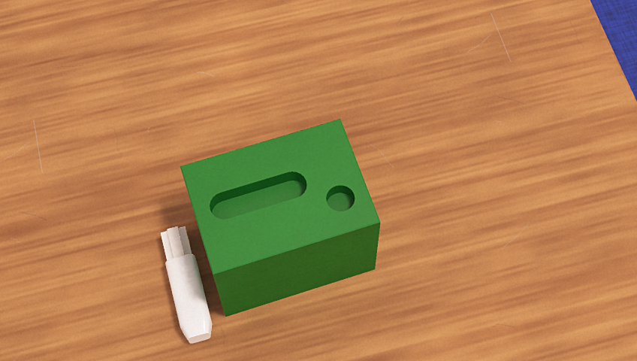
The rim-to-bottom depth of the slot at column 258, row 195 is 1 cm.
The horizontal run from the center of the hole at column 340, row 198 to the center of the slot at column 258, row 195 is 3 cm.
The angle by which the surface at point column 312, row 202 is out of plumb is 90°.
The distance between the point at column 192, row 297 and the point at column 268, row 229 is 6 cm.
